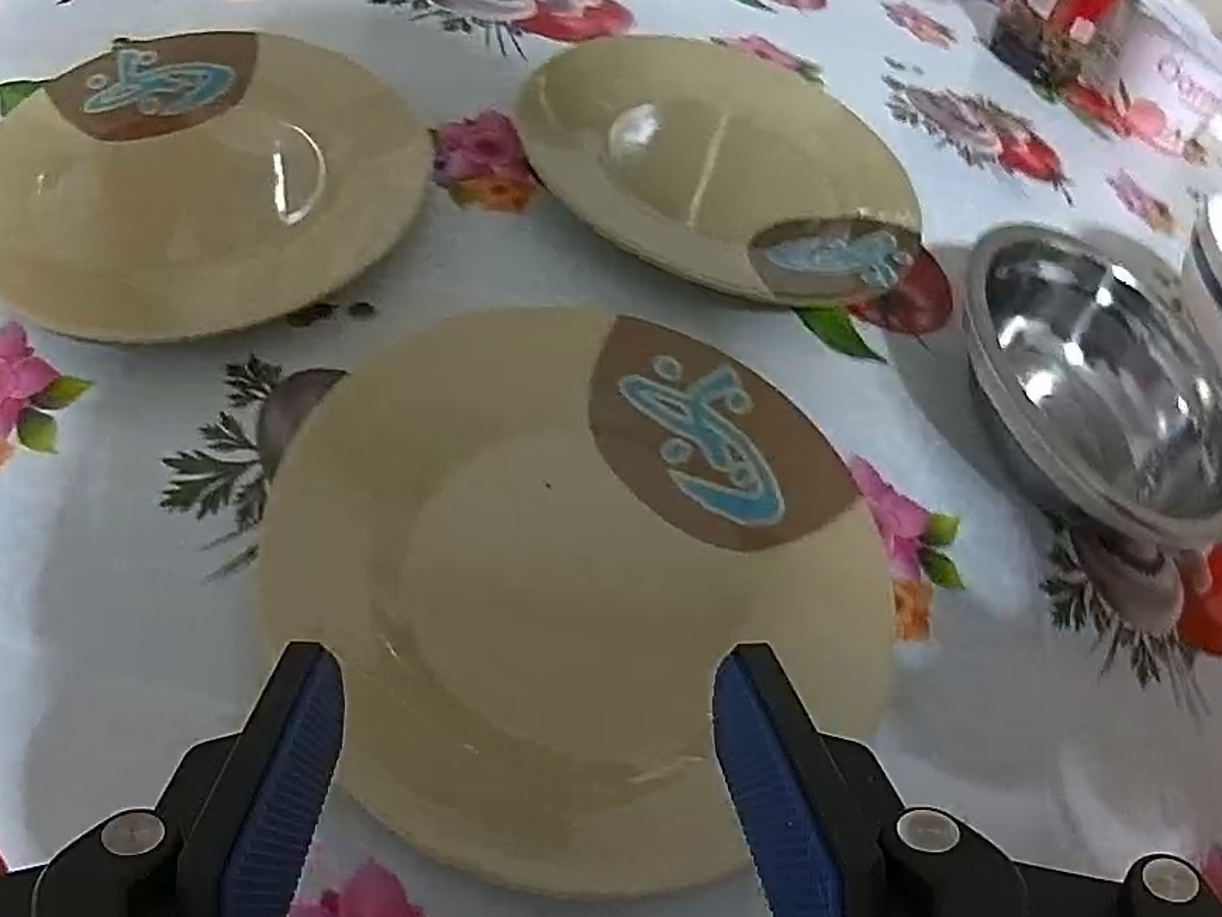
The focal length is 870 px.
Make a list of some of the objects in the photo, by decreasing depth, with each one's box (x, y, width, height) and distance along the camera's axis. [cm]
1. beige plate: [515, 37, 407, 269], 30.2 cm
2. beige plate: [258, 308, 636, 589], 20.3 cm

